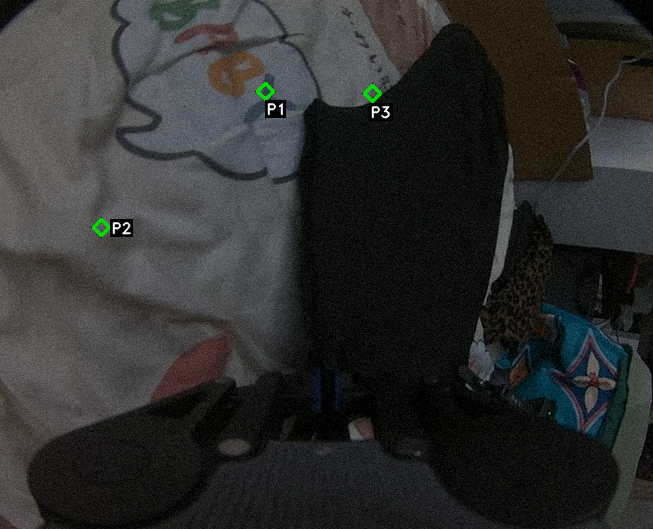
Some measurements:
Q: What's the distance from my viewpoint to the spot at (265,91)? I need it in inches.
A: ~5.9 in
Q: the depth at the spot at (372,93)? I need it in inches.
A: ~8.3 in
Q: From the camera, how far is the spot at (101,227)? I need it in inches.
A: ~4.1 in
